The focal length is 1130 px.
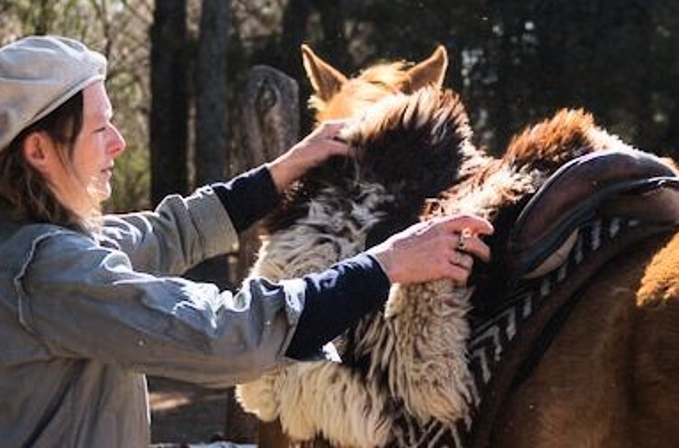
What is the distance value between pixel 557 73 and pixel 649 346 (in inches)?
611

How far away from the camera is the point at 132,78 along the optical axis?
83.2 feet

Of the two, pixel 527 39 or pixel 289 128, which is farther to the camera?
pixel 527 39

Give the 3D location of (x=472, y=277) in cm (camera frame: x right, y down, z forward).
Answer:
(25, 10, 215)

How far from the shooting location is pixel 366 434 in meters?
2.14

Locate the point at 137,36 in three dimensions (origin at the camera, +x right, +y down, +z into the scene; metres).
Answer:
(-4.61, -4.29, 25.89)

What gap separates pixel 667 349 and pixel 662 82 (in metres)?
16.0

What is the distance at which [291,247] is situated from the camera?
240 cm

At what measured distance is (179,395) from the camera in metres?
9.77

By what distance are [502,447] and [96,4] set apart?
2170 centimetres

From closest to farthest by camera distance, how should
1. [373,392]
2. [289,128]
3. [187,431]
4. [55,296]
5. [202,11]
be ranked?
[55,296] → [373,392] → [289,128] → [187,431] → [202,11]

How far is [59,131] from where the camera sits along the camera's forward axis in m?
1.85

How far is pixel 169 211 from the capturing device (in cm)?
262

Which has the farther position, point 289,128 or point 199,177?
point 199,177

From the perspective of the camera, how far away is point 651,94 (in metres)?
17.1

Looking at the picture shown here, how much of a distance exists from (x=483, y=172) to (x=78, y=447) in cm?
101

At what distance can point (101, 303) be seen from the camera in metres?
1.73

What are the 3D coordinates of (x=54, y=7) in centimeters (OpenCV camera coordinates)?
(-547, -415, 2175)

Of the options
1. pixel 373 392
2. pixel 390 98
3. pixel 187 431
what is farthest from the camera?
pixel 187 431

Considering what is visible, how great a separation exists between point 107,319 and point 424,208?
85cm

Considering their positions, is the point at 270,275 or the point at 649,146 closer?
the point at 270,275

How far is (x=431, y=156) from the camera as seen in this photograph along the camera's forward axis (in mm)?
2461

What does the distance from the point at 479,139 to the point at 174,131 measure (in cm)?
497
